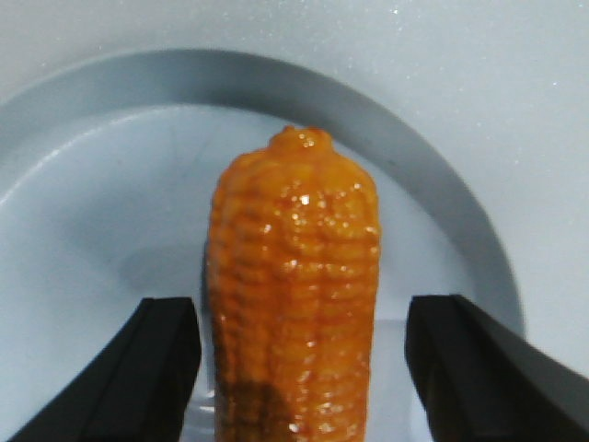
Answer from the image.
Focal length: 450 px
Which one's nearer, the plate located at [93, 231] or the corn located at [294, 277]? corn
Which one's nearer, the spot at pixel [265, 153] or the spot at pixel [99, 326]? spot at pixel [265, 153]
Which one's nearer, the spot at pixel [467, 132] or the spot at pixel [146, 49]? spot at pixel [146, 49]
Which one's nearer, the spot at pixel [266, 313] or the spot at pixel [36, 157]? spot at pixel [266, 313]
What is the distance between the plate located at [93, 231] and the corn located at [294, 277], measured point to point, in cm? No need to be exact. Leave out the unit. 7
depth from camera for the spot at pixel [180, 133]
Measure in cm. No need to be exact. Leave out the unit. 13
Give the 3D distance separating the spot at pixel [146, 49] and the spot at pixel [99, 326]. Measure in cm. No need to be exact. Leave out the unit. 8
